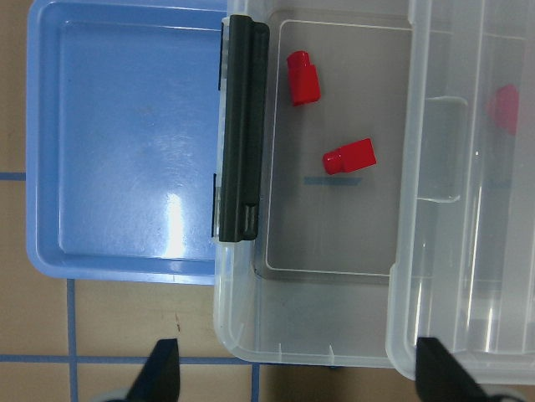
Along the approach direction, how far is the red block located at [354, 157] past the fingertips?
around 29.8cm
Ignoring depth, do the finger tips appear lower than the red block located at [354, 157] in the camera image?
yes
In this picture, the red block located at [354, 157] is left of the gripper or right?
right
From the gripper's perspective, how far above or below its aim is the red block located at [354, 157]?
up: 7.9cm
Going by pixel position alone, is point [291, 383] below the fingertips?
yes
